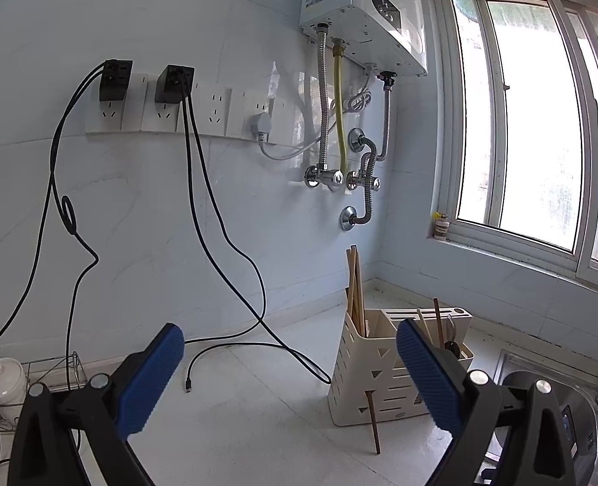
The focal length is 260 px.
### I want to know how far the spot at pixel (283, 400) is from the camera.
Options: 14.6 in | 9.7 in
14.6 in

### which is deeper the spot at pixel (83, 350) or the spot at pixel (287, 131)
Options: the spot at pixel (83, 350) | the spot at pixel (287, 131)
the spot at pixel (287, 131)

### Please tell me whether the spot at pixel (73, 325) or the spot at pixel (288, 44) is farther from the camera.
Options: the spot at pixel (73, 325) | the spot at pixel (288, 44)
the spot at pixel (288, 44)

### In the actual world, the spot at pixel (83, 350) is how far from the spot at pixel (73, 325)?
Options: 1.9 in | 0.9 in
1.9 in

